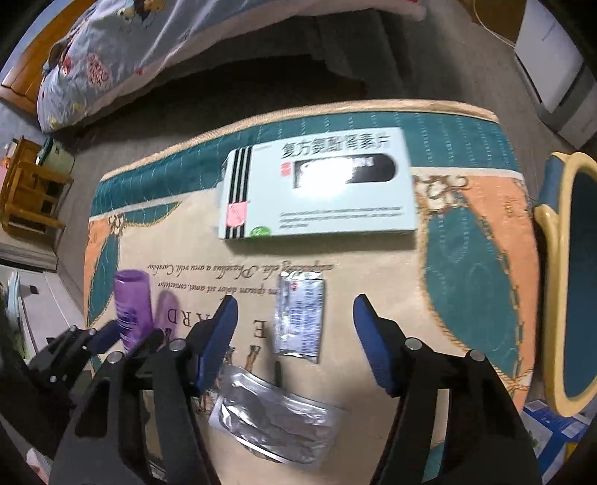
For my lab report, what is the width of the foil sachet (cm)? Number only.
3.2
Report the depth value at the foil sachet. Report lengths in cm. Number only.
13.9
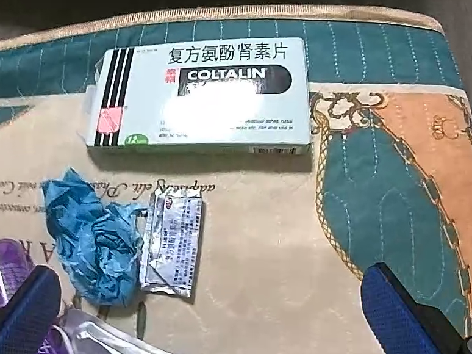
Report the depth value at the medicine box. Report lengths in cm. Number only.
20.9
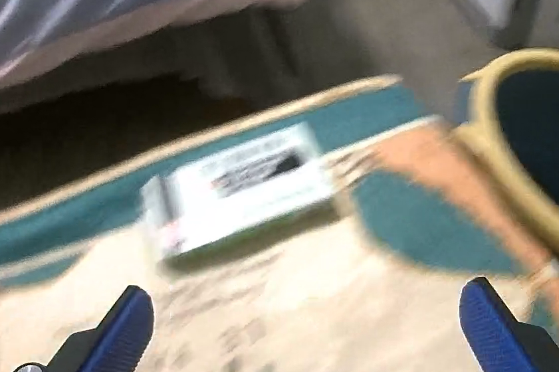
Report the depth value at the patterned rug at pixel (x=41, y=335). Report lengths in cm. Number only.
23.2
